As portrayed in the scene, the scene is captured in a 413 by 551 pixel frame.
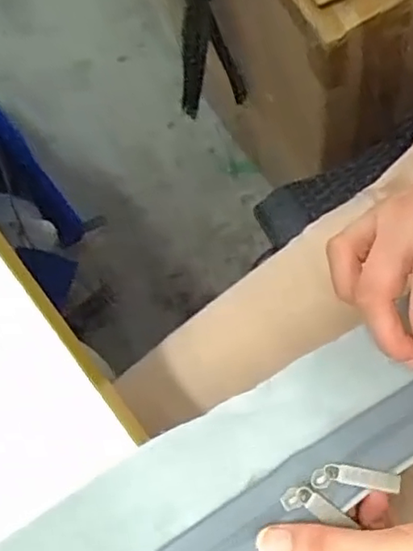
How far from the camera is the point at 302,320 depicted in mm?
461

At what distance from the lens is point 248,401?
287mm

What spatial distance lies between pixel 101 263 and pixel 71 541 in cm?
77.8

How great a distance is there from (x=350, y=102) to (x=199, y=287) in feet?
1.527

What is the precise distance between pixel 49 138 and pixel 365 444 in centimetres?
94.9

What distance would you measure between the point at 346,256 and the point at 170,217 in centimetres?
77.6

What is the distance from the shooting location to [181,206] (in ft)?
3.443

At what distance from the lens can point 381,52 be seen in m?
0.636

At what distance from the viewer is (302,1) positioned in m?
0.594

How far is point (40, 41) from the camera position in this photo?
122.1cm

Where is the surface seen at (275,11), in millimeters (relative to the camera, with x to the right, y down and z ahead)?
(82, -274, 725)

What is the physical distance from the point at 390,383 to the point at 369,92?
0.478 metres

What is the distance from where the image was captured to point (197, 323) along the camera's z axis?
1.538 feet

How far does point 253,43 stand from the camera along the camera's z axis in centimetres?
76.7

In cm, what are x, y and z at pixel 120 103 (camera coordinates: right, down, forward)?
(-12.9, -26.9, 113.0)

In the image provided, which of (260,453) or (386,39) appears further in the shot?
(386,39)

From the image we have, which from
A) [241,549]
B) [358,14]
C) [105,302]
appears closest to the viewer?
[241,549]

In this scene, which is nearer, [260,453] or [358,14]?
[260,453]

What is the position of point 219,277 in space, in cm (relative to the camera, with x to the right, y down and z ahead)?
(2.7, 0.9, 105.2)

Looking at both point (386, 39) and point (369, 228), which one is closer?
point (369, 228)

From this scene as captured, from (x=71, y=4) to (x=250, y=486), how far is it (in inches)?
43.64

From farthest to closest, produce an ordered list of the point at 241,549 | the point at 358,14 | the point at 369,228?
the point at 358,14, the point at 369,228, the point at 241,549

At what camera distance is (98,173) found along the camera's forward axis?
113.4 centimetres
